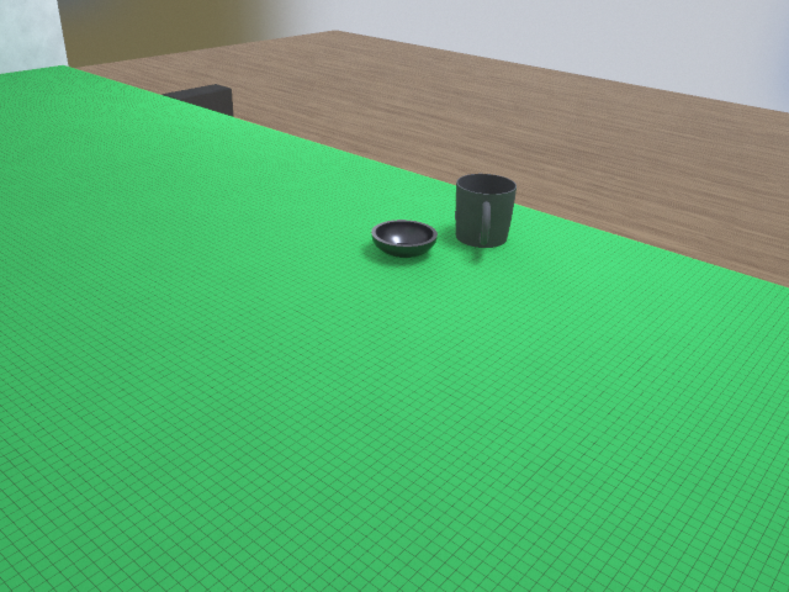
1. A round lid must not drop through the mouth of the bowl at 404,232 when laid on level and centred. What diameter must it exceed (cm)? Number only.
7
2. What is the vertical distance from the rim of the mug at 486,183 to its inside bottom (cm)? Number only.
7
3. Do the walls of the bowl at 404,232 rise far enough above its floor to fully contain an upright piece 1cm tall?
yep
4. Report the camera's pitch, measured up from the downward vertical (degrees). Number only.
61
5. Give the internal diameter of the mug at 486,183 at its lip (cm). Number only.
7
